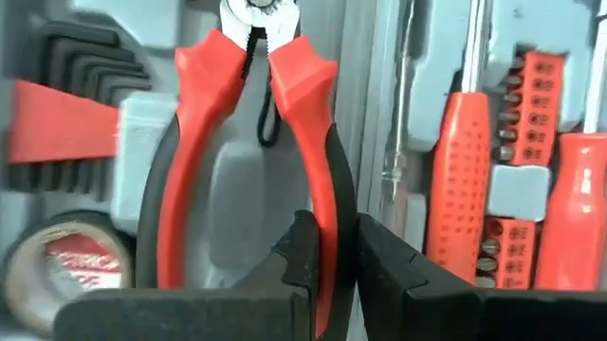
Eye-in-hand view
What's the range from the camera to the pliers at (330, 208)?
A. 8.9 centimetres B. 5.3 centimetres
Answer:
A. 8.9 centimetres
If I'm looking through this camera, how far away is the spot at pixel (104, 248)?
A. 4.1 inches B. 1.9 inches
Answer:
A. 4.1 inches
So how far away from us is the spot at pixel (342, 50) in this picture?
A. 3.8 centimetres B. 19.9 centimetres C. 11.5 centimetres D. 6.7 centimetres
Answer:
C. 11.5 centimetres
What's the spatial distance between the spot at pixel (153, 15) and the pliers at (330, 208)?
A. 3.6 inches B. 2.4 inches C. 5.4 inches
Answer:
A. 3.6 inches
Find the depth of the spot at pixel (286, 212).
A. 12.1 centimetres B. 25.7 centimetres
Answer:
A. 12.1 centimetres
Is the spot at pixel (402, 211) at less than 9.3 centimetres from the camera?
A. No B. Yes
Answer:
A. No
